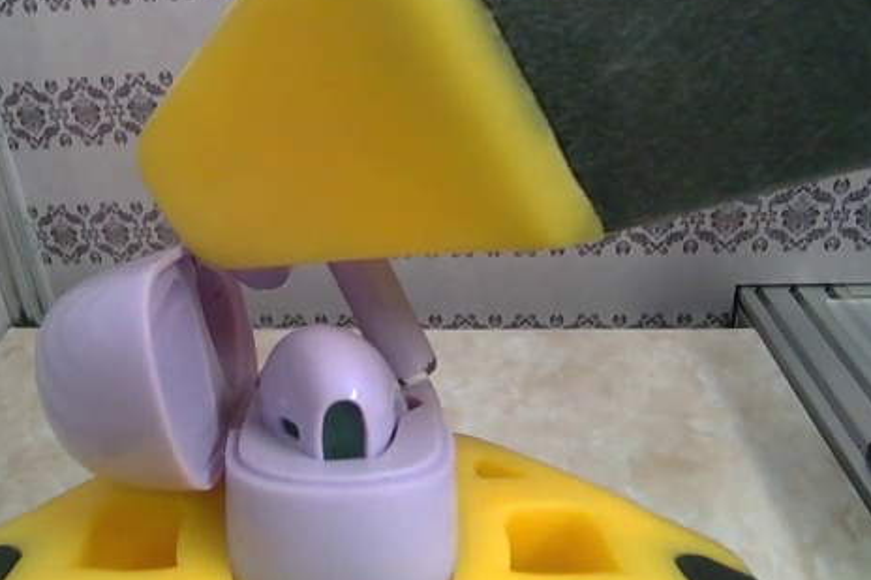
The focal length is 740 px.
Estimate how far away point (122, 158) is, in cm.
73.6
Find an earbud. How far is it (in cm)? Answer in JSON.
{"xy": [329, 395], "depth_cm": 5.9}
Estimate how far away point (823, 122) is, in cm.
6.1
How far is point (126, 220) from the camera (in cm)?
76.5
